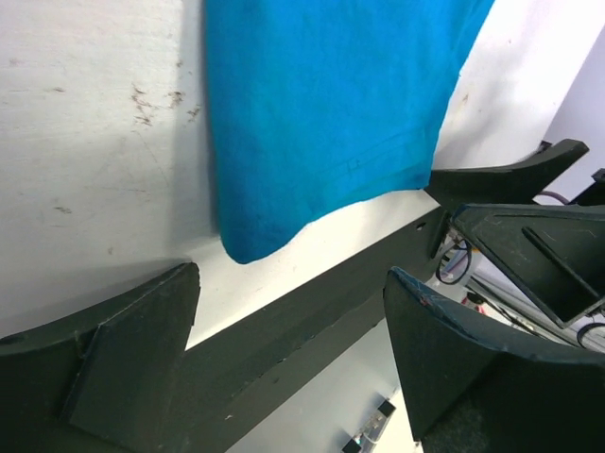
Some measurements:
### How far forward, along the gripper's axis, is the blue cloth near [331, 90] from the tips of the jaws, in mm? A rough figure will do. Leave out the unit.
57

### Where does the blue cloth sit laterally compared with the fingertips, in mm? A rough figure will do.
right by 16

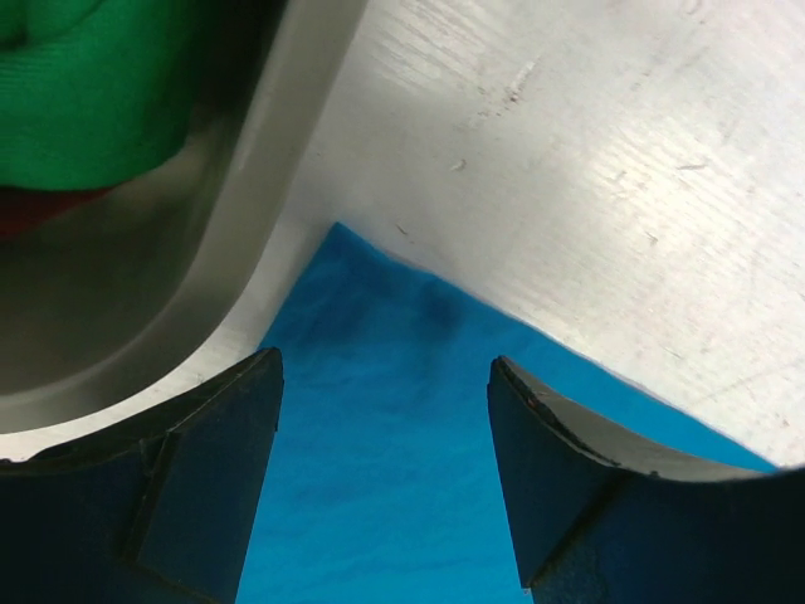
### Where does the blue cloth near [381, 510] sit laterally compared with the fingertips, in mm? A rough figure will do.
left by 3

